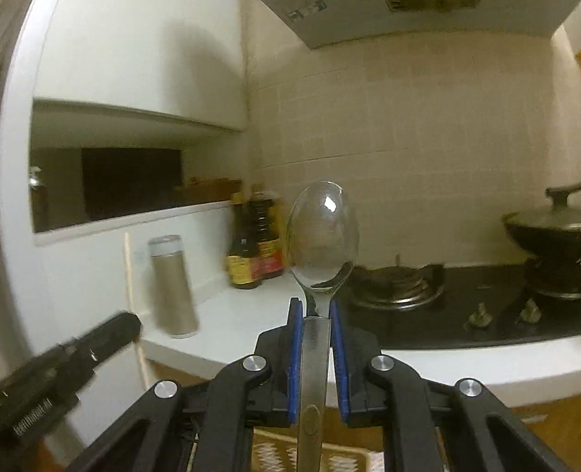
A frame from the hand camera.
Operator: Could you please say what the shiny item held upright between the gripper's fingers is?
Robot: A spoon
Operator: Estimate the distance between the camera and pixel (232, 190). Use a full sentence.
Robot: Pixel (232, 190) has a depth from the camera of 934 mm.
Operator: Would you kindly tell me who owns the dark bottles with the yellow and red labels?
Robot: I can't tell from the photo.
Operator: Camera-to-pixel (145, 245) range? Use a full sentence.
Robot: The distance from the camera to pixel (145, 245) is 587 mm.
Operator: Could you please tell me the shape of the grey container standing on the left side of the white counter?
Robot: Cylindrical
Operator: What distance separates the black gas hob at (480, 308) from the camera? Use a full sentence.
Robot: The black gas hob at (480, 308) is at a depth of 386 mm.
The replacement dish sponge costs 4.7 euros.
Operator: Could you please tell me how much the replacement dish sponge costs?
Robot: 4.7 euros
